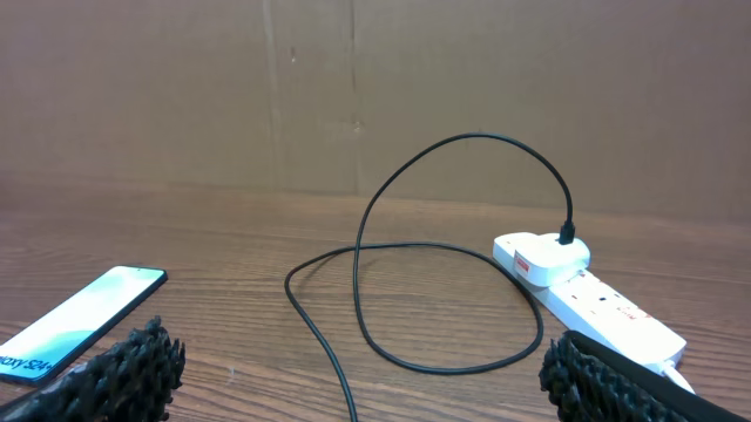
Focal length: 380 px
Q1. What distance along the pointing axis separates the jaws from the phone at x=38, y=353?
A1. It's 17.8 cm.

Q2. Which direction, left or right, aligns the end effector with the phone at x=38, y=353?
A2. Left, that's it.

